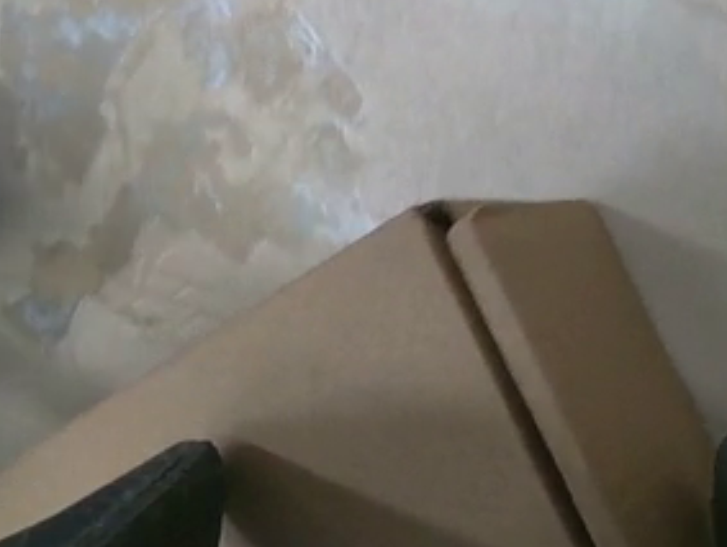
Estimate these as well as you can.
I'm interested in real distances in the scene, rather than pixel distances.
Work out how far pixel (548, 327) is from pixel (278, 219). 0.087 meters.
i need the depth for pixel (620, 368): 0.145 meters.
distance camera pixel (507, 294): 0.127 meters.
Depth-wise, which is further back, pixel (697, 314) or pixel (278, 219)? Pixel (278, 219).
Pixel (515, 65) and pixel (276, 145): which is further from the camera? Pixel (276, 145).
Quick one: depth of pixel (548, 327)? 0.132 meters.
